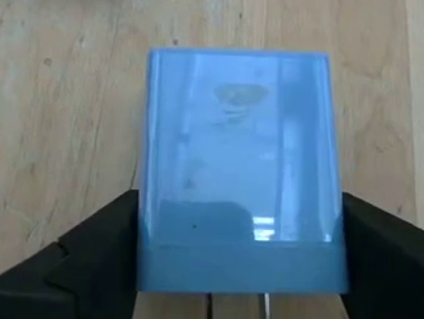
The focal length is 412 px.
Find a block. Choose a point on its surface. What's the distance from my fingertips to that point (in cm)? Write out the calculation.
Where the fingertips would meet: at (231, 205), depth ≈ 10.9 cm
Block: at (241, 166), depth ≈ 8.7 cm
Forward = object depth - fingertip depth = 8.7 - 10.9 = -2.2 cm
Right of the fingertips ≈ 0.0 cm
Down from the fingertips ≈ -1.2 cm
Distance = √(forward² + right² + down²) = √((-2.2)² + 0.0² + (-1.2)²) = 2.5 cm
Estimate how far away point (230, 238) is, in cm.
8.2
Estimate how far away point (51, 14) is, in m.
0.122
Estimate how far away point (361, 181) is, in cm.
11.4
